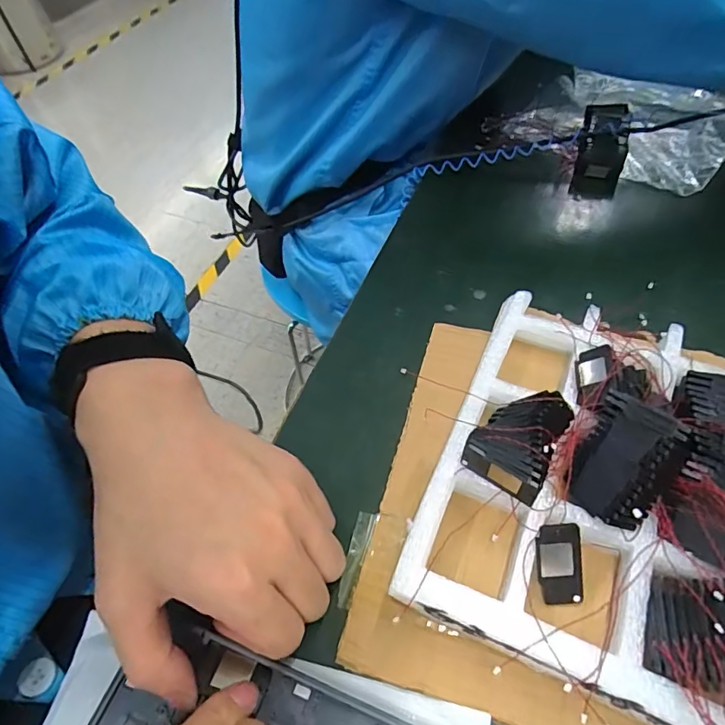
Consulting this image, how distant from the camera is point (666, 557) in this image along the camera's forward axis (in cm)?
22.3

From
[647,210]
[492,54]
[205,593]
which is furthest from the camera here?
[647,210]

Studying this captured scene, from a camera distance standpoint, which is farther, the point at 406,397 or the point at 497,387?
the point at 406,397

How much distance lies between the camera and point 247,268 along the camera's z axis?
55.53 inches

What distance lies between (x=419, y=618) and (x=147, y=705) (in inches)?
5.22

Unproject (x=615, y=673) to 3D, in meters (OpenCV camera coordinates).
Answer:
(0.103, 0.127, 0.199)

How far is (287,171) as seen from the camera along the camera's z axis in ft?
1.717

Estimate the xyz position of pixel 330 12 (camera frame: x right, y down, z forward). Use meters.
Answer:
(-0.025, -0.274, 0.379)

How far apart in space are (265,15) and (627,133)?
337 mm

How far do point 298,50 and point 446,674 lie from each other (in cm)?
46.2

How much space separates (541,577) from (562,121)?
0.447m

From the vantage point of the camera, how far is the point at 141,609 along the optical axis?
0.671ft

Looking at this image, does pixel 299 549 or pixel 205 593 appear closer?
pixel 205 593

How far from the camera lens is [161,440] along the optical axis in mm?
219

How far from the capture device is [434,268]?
1.261 ft

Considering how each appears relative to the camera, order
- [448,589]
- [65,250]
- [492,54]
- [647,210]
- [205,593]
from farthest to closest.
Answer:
[647,210] > [492,54] > [65,250] > [448,589] > [205,593]

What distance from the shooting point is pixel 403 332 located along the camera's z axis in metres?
0.349

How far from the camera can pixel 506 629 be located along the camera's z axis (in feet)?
0.690

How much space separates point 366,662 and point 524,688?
0.072 m

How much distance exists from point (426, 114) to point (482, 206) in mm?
112

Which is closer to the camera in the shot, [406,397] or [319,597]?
[319,597]

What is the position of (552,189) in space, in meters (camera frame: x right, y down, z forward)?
(0.170, -0.154, 0.433)

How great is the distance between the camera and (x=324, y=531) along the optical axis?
0.789 feet
